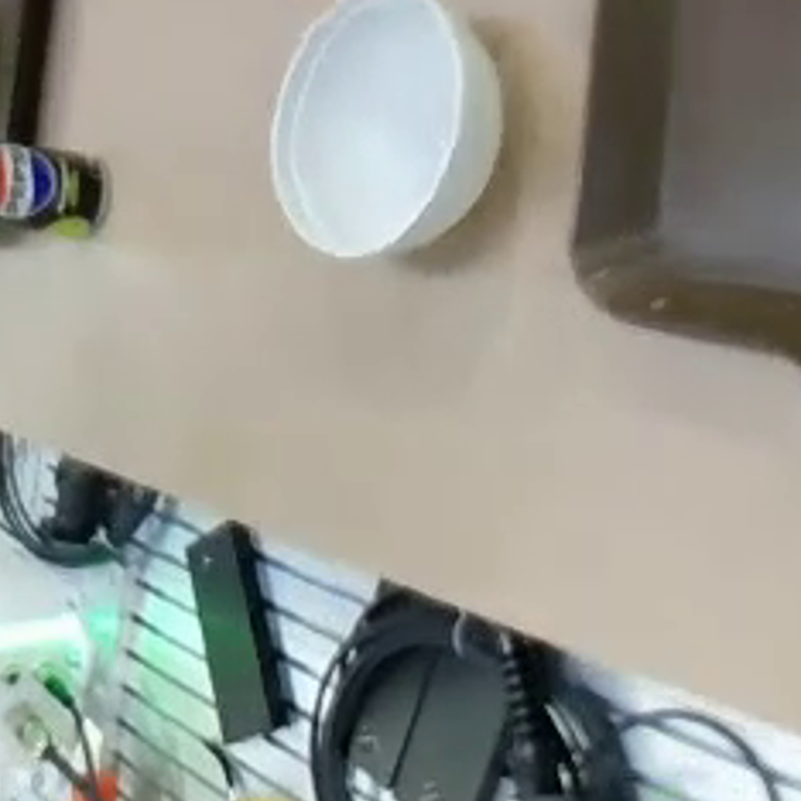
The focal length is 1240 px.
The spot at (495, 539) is 0.0 cm above the tabletop.
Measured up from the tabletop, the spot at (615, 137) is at 2.2 cm.
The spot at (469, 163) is 3.6 cm above the tabletop.
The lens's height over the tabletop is 36.9 cm.
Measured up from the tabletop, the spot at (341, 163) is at 2.2 cm.
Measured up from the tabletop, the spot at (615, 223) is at 1.8 cm.
